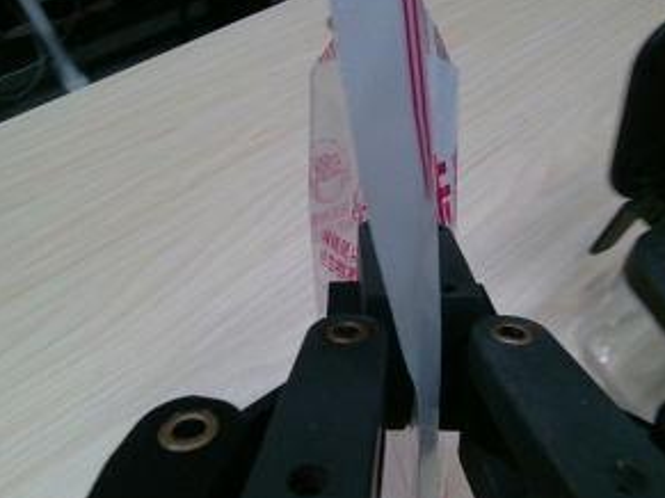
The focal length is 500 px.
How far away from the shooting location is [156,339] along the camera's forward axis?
0.293 metres

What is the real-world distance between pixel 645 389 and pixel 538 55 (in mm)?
304

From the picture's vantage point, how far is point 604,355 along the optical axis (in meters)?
0.256

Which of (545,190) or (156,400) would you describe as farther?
(545,190)

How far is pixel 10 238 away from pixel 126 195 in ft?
0.265

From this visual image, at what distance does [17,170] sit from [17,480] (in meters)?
0.246

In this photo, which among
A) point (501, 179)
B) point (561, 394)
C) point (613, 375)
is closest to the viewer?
point (561, 394)

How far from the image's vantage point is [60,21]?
155.5 centimetres

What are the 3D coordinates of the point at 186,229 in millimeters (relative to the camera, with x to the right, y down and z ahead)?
(-98, -13, 343)

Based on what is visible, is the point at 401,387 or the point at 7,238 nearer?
the point at 401,387

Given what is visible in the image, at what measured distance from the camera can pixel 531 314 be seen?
27.5cm

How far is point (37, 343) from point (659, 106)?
13.29 inches

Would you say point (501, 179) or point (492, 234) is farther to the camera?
point (501, 179)

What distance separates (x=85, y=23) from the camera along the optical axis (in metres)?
1.634

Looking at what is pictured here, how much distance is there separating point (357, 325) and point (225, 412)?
25 millimetres

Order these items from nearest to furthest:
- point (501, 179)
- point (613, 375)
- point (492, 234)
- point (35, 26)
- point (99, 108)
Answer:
point (613, 375)
point (492, 234)
point (501, 179)
point (99, 108)
point (35, 26)

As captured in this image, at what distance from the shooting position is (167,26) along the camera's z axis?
171.7 centimetres

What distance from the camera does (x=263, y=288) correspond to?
0.307 m

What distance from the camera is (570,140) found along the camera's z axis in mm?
359

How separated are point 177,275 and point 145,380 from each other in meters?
0.070

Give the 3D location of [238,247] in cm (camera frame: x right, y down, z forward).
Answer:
(-6.0, -0.1, 32.9)

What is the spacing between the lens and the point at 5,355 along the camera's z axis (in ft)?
0.976

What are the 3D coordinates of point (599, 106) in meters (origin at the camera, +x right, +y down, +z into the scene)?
(0.211, -0.113, 0.377)
